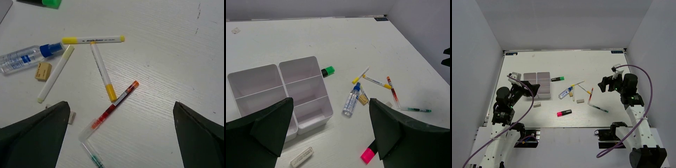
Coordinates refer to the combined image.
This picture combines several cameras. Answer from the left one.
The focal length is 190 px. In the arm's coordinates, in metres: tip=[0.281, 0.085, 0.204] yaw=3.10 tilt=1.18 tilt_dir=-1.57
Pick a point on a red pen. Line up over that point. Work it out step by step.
Red pen: pixel (114, 104)
Spot straight below the gripper: (136, 126)
Offset right in the image ≈ -0.038 m
Offset up in the image ≈ 0.036 m
Image right, in the arm's axes = (cos(yaw), sin(yaw)) = (cos(3.10), sin(3.10)) = (-0.999, 0.042)
Image up, in the arm's axes = (-sin(yaw), cos(yaw)) = (-0.042, -0.999)
Move = offset right × image right + offset up × image up = -0.038 × (-0.999, 0.042) + 0.036 × (-0.042, -0.999) = (0.036, -0.038) m
New position = tip + move = (0.281, 0.085) + (0.036, -0.038) = (0.317, 0.047) m
Length of the move = √(0.036² + (-0.038)²) = 0.052 m
Lined up before the move (within 0.02 m)? 0.052 ≥ 0.02, so no
